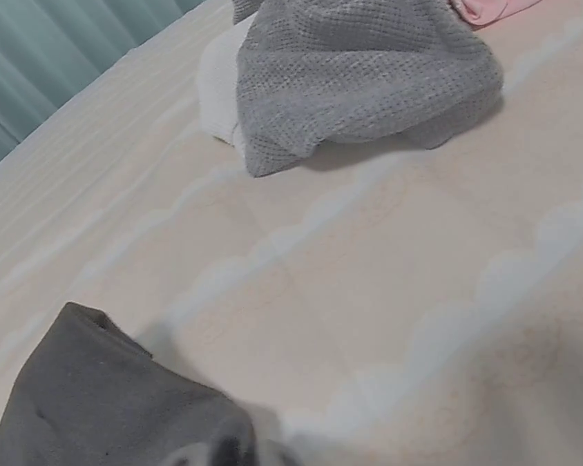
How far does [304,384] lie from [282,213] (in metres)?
0.08

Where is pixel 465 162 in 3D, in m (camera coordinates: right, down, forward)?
(0.073, -0.030, 0.145)

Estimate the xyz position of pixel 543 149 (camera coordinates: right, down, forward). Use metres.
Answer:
(0.104, -0.035, 0.134)

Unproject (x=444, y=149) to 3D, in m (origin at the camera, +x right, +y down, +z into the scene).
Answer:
(0.068, -0.037, 0.155)

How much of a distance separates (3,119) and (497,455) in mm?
1532

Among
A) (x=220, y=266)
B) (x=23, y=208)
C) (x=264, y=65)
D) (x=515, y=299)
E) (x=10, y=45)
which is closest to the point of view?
(x=515, y=299)

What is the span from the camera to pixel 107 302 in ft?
0.58

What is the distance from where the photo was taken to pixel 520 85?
16.4 cm

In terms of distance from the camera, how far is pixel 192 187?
0.703 ft

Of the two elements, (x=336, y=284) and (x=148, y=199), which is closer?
(x=336, y=284)

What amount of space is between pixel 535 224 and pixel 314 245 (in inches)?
3.26

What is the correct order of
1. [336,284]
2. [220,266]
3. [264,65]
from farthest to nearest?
[264,65] → [220,266] → [336,284]

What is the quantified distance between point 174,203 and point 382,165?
12.4 centimetres

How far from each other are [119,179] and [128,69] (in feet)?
1.66

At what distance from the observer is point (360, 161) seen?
6.68 inches

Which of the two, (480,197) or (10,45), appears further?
(10,45)

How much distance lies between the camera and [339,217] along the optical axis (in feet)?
0.50

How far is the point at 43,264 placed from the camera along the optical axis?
0.24 meters

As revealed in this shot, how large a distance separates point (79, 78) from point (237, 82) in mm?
1225

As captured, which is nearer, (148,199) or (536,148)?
(536,148)

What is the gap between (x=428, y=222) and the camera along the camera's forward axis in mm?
134

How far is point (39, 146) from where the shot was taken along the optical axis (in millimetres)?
604

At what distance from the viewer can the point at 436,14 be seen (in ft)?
0.48
